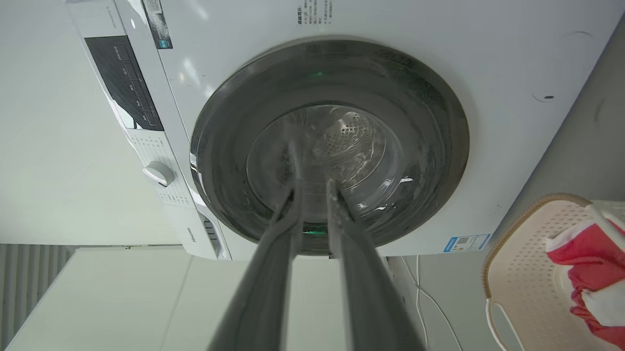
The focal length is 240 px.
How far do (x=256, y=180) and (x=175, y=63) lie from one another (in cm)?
24.2

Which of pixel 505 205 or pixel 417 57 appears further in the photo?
pixel 505 205

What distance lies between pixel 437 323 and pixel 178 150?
1.156 meters

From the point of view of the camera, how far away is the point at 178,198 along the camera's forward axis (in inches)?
21.72

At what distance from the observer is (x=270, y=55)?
0.339 meters

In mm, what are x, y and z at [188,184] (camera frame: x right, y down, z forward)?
(-265, 25, 520)

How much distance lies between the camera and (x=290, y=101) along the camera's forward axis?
1.204 ft

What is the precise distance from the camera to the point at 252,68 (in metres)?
0.347

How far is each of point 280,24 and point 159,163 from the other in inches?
14.57

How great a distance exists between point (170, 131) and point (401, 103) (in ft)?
1.354

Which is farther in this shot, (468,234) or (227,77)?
(468,234)

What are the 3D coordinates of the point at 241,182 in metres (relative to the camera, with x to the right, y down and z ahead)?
(-0.133, 0.019, 0.468)

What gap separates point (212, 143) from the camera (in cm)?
39.4

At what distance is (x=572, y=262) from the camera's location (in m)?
0.400

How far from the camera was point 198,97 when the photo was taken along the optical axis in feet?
1.344

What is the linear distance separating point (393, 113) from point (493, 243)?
1.753ft

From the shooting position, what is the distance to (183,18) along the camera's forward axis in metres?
0.344

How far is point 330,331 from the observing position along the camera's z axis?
123.9cm

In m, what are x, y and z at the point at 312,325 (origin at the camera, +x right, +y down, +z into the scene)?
(0.010, 0.810, 1.257)

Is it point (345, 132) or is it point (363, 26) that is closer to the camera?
point (363, 26)

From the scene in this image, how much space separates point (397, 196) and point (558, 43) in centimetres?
36.7
